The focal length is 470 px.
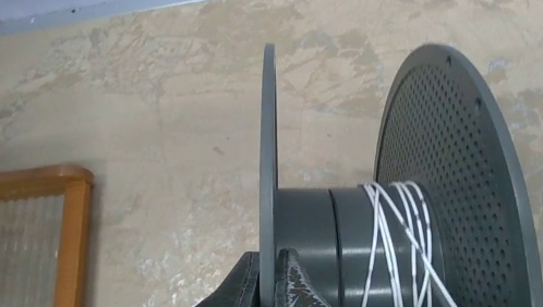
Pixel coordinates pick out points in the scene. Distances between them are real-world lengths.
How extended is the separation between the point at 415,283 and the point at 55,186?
37.7 centimetres

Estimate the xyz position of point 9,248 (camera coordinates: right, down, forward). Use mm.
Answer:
(-240, 88, 437)

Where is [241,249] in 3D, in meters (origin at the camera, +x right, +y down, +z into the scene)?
(-0.025, 0.083, 0.403)

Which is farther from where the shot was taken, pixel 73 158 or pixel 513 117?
pixel 73 158

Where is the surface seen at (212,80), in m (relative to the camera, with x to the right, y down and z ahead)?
(-0.059, -0.074, 0.485)

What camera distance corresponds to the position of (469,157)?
141mm

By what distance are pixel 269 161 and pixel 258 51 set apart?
0.38 meters

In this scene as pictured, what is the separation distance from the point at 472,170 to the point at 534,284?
0.04 m

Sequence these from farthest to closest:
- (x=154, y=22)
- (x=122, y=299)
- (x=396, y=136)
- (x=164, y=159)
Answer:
(x=154, y=22), (x=164, y=159), (x=122, y=299), (x=396, y=136)

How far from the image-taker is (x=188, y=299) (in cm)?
39.2

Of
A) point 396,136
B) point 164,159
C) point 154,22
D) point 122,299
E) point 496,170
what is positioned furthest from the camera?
point 154,22

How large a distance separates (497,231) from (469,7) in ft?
1.34

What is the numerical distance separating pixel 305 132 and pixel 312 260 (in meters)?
0.29

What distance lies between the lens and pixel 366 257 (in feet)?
0.51

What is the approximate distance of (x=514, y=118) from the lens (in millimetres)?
413

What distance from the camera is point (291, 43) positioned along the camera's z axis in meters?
0.49

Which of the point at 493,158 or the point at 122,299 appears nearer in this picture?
the point at 493,158

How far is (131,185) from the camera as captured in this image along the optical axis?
0.45 m

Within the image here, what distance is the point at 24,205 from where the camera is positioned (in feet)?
1.49

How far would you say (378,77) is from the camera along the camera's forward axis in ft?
1.49

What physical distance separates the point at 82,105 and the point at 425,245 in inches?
16.89

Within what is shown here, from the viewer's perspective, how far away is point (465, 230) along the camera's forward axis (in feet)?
0.47

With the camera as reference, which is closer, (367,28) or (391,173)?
(391,173)
